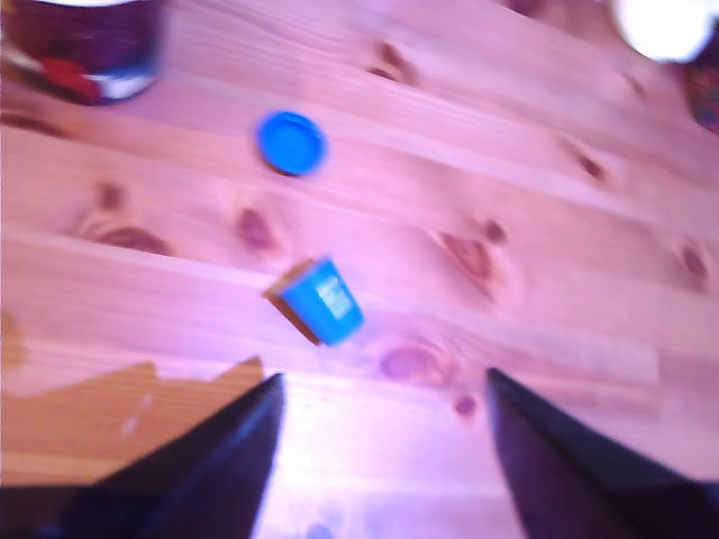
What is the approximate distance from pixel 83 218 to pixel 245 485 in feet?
0.587

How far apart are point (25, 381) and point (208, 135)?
14.2 cm

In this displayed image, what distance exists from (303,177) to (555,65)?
0.225m

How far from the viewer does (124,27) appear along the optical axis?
0.653ft

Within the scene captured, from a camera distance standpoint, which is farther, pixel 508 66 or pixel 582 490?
pixel 508 66

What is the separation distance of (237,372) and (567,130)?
0.933 ft

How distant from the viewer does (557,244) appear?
13.33 inches

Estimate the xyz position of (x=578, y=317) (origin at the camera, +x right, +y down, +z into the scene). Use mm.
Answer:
(141, 30, 330)

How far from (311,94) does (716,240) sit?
33.3cm

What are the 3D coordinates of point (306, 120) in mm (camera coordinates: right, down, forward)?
(-29, -83, 285)

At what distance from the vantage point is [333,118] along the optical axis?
29.8 centimetres

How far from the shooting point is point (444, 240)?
0.306 m

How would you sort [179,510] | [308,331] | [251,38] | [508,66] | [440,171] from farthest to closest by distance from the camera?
[508,66]
[440,171]
[251,38]
[308,331]
[179,510]

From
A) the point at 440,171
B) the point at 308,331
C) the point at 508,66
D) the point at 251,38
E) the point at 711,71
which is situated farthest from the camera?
the point at 711,71

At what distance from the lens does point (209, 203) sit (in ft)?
0.846

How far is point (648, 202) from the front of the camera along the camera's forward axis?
1.254 ft

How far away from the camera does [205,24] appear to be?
282 mm

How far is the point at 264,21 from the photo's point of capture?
0.972 ft

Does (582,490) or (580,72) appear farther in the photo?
(580,72)

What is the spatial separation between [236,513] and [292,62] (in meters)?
0.259

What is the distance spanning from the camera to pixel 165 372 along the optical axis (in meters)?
0.232

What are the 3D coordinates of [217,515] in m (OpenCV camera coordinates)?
(-0.025, 0.044, 0.092)

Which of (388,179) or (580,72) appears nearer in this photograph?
(388,179)
